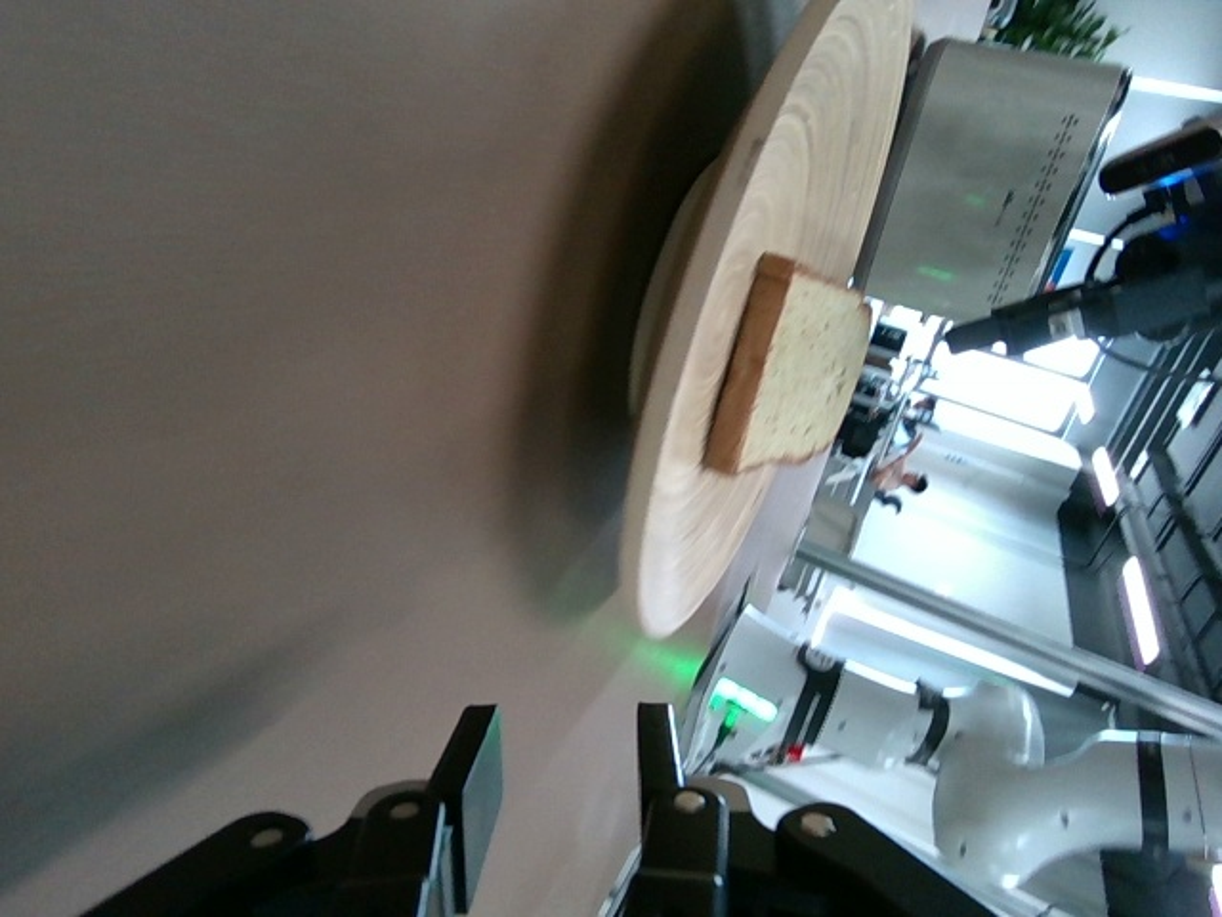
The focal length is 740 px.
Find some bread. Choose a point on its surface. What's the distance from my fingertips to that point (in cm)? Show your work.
Where the fingertips would meet: pixel (570, 746), depth ≈ 16.4 cm
Bread: pixel (804, 329), depth ≈ 32.6 cm
Ahead = object depth − fingertip depth = 32.6 − 16.4 = 16.2 cm
Right of the fingertips ≈ 9.3 cm
Down from the fingertips ≈ -12.3 cm
Total distance = √(ahead² + right² + down²) = √(16.2² + 9.3² + (-12.3)²) = 22.4 cm
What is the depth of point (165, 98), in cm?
10.0
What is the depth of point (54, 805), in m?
0.124
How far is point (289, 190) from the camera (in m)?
0.124
